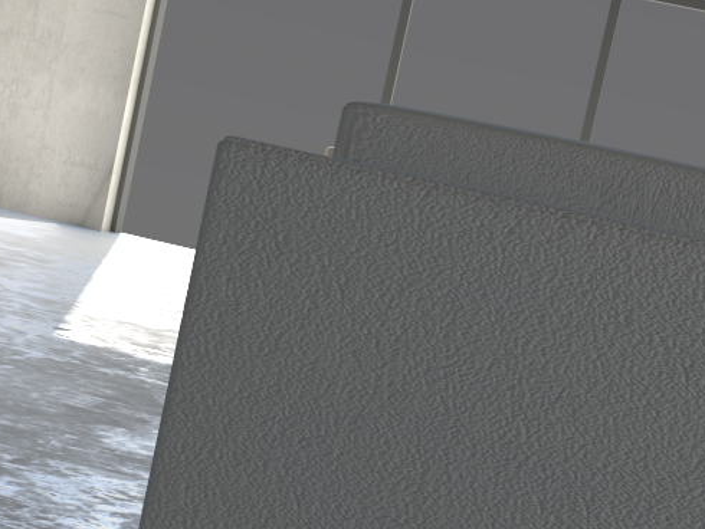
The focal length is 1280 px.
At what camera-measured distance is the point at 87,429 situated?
245 cm

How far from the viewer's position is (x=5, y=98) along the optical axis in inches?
266

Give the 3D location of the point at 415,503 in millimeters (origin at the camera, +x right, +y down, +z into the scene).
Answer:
(54, 207, 1095)

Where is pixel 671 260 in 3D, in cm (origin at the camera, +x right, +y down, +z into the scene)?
(26, 0, 104)

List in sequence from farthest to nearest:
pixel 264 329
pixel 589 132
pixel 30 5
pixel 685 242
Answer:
pixel 30 5
pixel 589 132
pixel 264 329
pixel 685 242

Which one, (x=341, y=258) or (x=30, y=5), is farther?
(x=30, y=5)

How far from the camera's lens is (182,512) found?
114cm

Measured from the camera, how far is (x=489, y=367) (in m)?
1.08

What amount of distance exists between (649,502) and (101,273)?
403cm

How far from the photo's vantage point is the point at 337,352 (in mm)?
1105

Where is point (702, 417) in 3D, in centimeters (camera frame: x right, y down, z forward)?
(29, 13, 104)

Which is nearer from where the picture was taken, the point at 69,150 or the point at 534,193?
the point at 534,193

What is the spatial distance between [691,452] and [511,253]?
22 centimetres

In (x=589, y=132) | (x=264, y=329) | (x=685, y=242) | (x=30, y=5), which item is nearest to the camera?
(x=685, y=242)

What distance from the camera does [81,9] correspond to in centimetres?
665

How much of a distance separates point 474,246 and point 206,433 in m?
0.29

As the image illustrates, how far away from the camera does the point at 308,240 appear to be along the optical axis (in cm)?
111

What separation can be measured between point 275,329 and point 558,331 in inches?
9.7

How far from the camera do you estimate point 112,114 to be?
261 inches

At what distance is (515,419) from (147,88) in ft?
19.4

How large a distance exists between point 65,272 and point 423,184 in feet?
12.4

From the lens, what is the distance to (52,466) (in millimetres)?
2154
